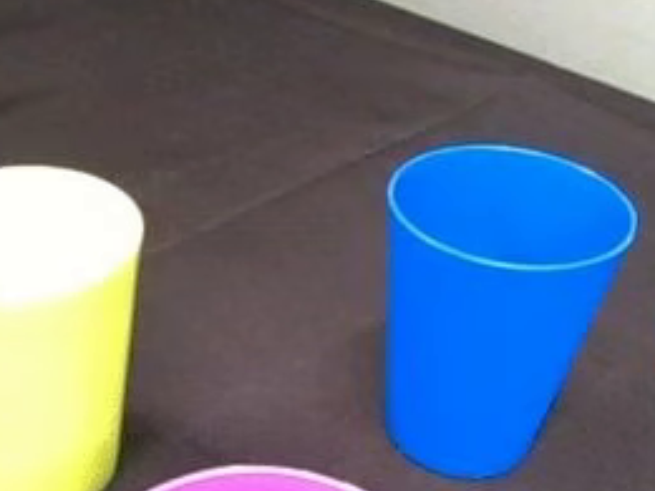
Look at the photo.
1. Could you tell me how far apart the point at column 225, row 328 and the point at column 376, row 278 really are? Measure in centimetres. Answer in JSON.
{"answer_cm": 6.6}
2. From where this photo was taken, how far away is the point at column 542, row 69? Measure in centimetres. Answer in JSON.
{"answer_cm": 55.8}
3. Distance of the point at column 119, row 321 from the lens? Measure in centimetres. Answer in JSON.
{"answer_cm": 24.0}
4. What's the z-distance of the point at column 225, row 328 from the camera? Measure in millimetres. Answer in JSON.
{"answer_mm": 348}
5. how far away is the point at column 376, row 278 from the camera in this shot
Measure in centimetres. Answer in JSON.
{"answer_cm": 38.2}
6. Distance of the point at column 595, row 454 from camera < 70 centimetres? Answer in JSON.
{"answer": true}
